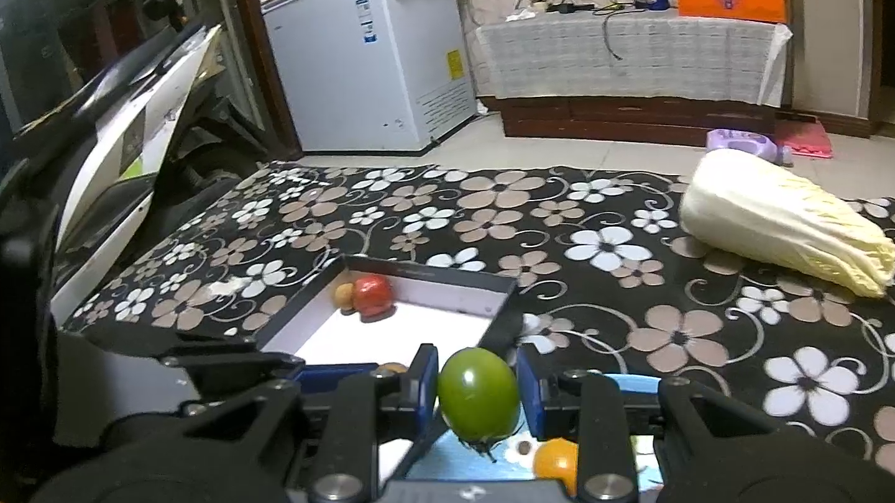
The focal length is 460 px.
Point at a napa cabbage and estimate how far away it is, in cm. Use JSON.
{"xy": [785, 226], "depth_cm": 29.8}
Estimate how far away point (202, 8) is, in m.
1.98
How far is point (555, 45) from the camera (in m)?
1.64
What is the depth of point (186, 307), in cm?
44.8
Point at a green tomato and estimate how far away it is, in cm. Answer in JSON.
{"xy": [477, 402], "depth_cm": 12.3}
